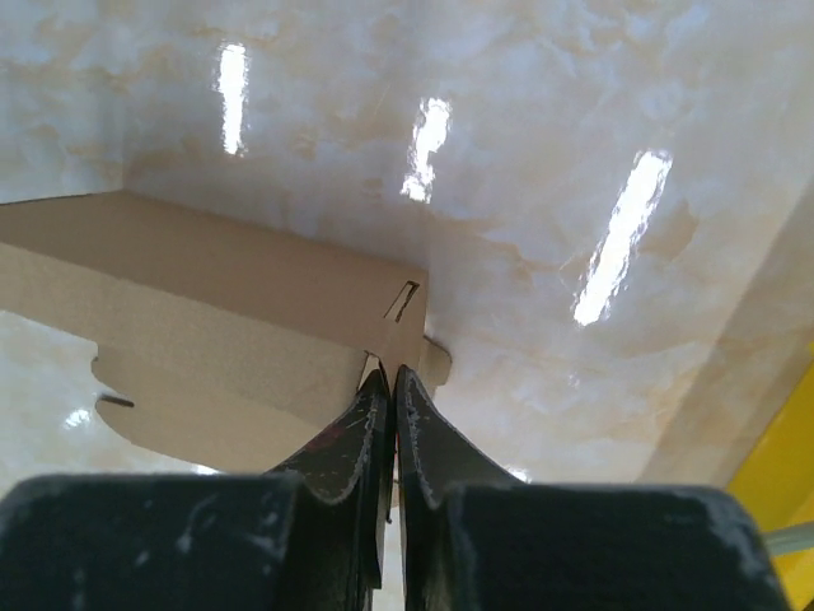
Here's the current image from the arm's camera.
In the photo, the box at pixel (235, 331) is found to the left of the gripper.
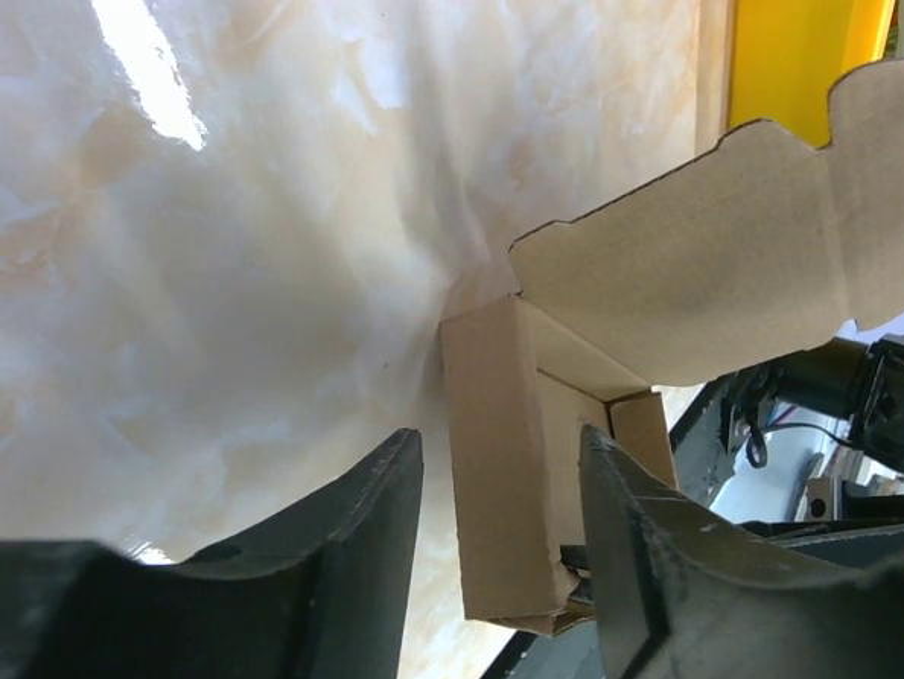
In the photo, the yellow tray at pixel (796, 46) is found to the right of the gripper.
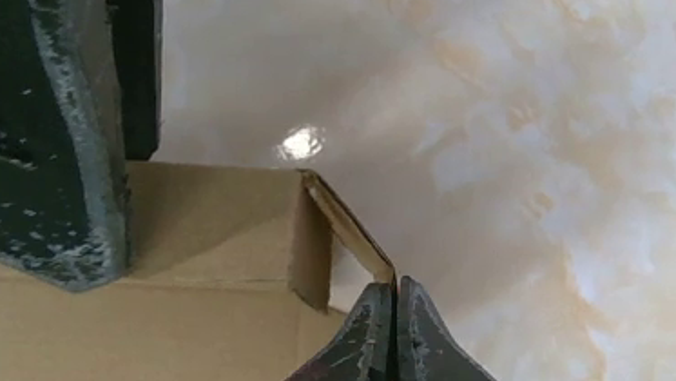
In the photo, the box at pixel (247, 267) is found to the left of the gripper.
